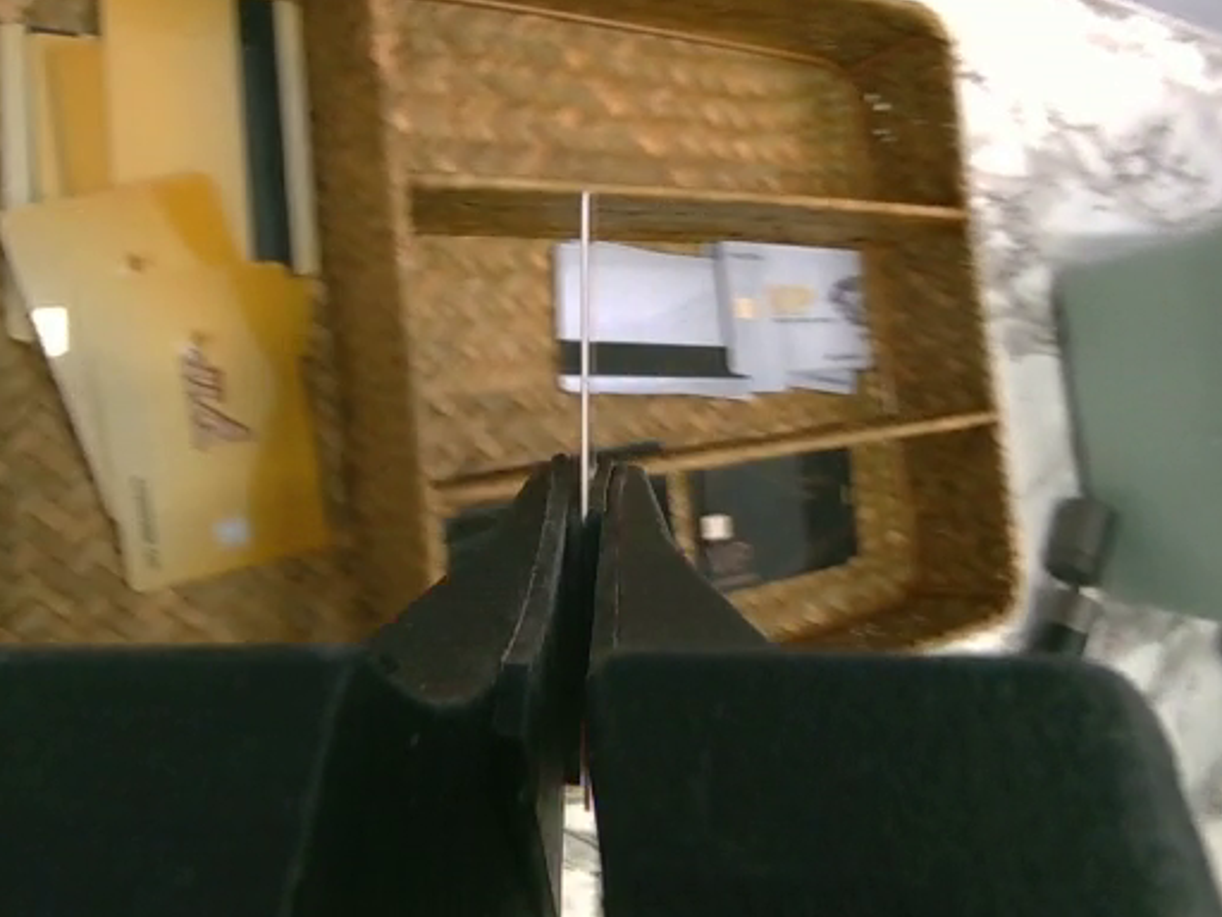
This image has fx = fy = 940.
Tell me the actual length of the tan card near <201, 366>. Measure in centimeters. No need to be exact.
~8 centimeters

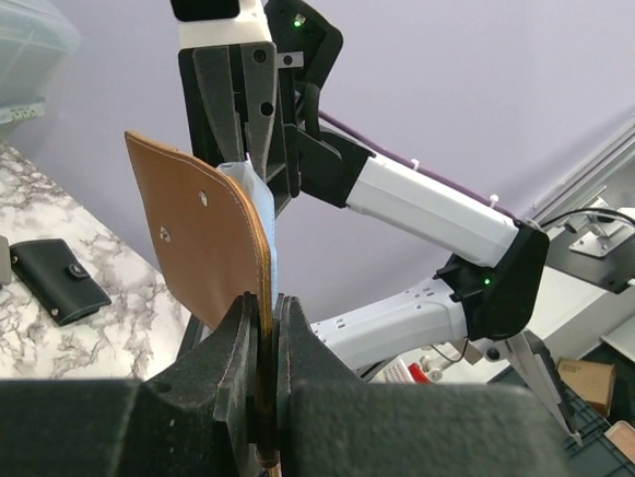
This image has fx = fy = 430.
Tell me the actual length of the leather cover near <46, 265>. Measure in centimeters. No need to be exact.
~11 centimeters

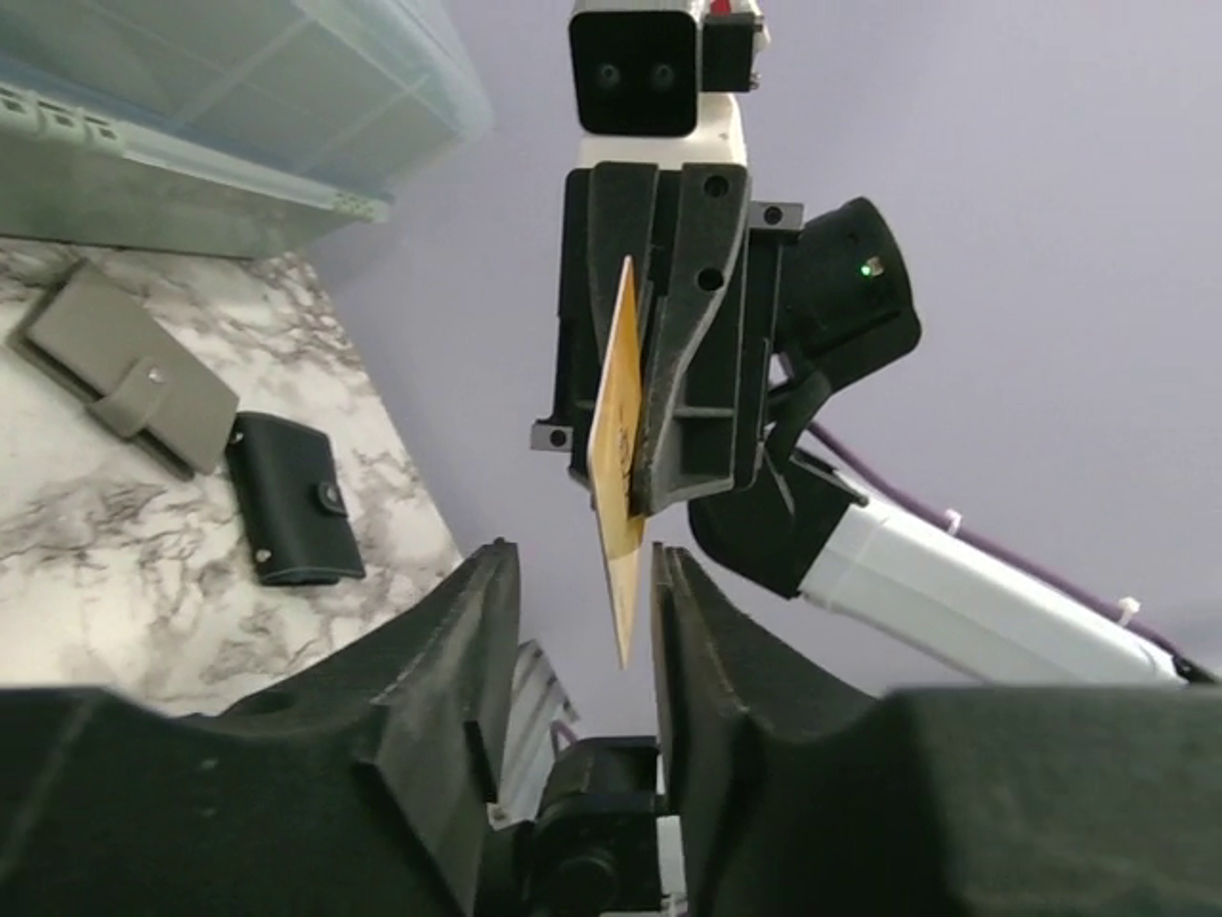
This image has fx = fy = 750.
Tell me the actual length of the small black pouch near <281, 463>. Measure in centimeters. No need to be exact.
~11 centimeters

